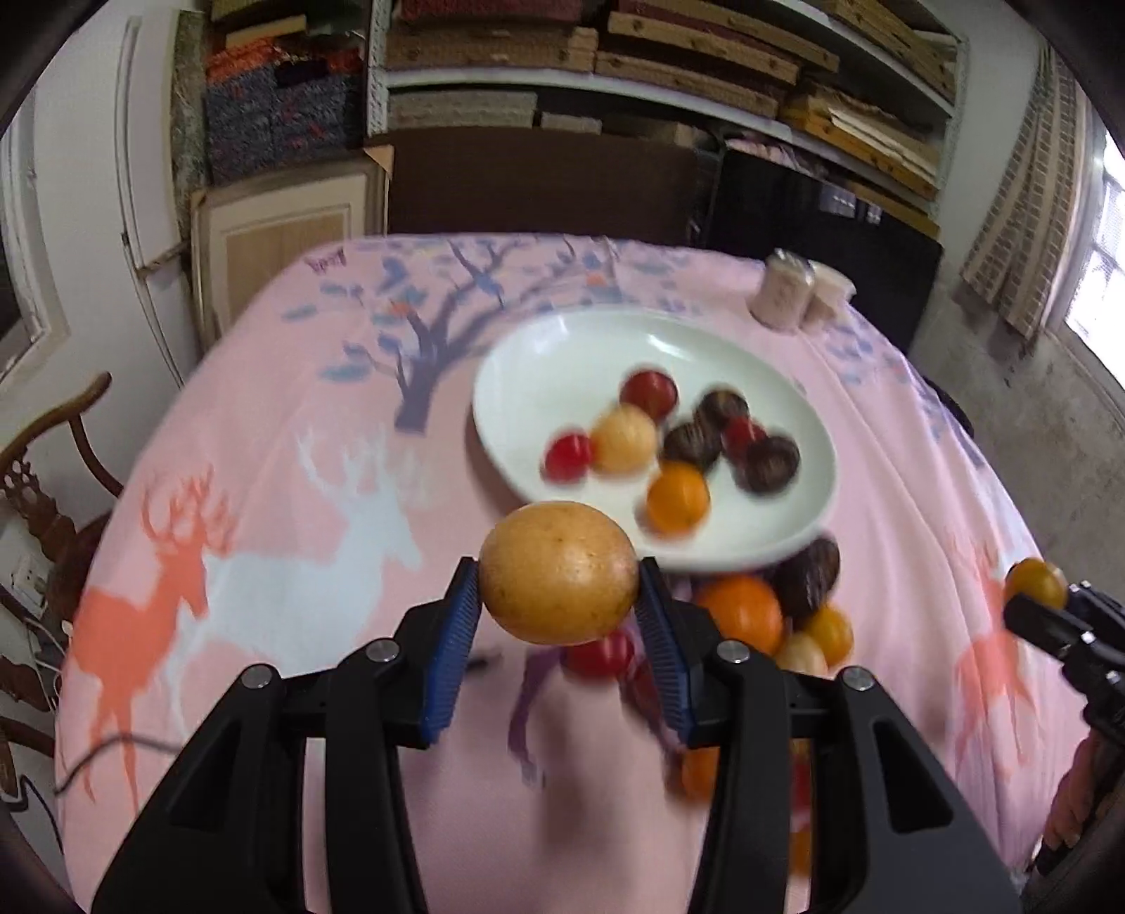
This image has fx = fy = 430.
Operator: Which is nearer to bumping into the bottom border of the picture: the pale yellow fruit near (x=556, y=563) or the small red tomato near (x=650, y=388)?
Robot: the pale yellow fruit
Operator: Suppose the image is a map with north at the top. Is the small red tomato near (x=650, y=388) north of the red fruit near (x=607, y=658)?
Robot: yes
